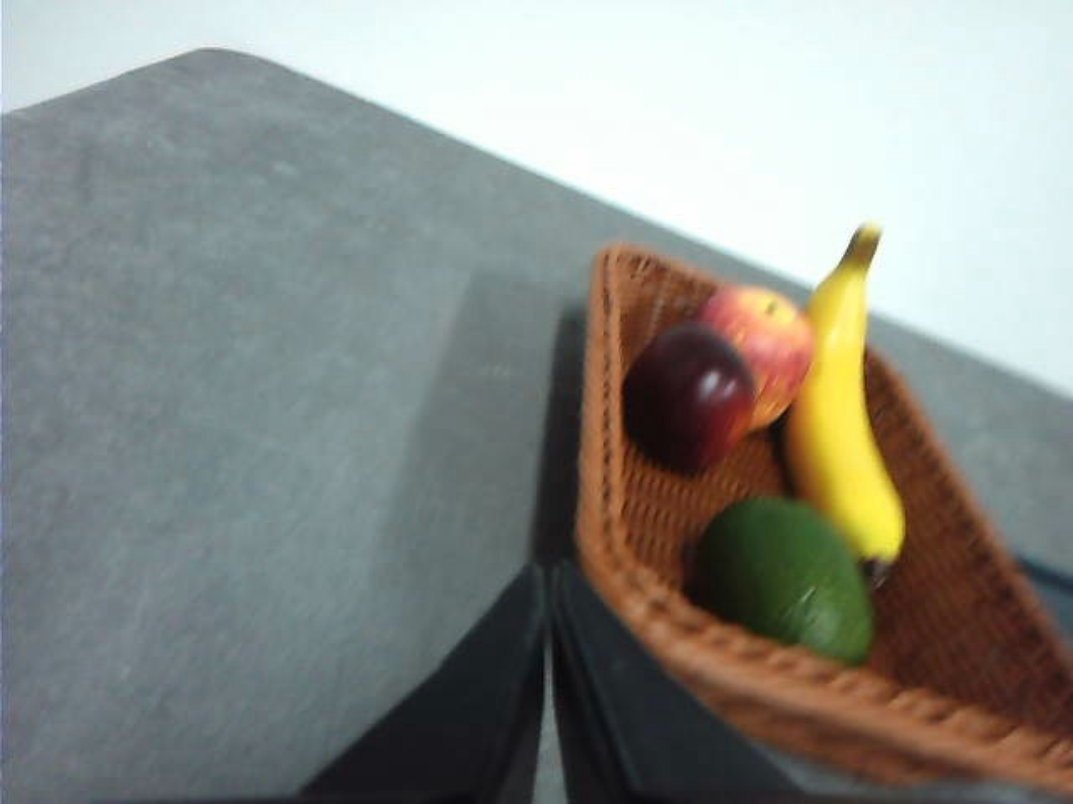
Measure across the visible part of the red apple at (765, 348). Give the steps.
Actual size ≈ 6.8 cm
Edges: (737, 286), (790, 402)
Apparent size = √((790 - 737)² + (402 - 286)²) = 128 px
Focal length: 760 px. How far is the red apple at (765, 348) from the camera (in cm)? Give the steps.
Depth = focal length · actual size / apparent size = 760 · 6.8 / 128 = 40.4 cm
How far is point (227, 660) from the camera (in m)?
0.220
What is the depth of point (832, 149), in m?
0.691
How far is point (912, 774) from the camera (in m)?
0.268
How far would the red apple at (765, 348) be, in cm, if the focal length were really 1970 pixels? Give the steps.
Depth = focal length · actual size / apparent size = 1970 · 6.8 / 128 = 104.7 cm
